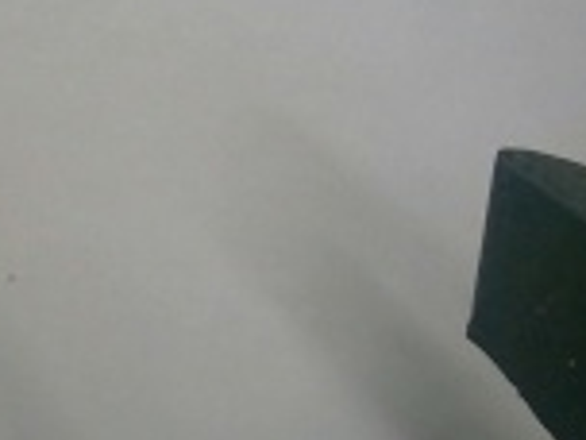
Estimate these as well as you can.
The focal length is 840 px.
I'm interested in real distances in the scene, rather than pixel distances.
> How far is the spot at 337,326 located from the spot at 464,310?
22 millimetres
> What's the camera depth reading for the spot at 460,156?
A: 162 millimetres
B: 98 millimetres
A
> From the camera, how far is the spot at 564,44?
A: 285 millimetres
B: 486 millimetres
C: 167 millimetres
C
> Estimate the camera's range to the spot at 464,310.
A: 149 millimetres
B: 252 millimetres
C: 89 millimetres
A
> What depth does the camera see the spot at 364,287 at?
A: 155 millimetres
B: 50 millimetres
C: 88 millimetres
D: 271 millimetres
A
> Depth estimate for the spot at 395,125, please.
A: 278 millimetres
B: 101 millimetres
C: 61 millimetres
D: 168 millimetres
D
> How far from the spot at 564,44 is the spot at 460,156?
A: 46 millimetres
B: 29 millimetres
B
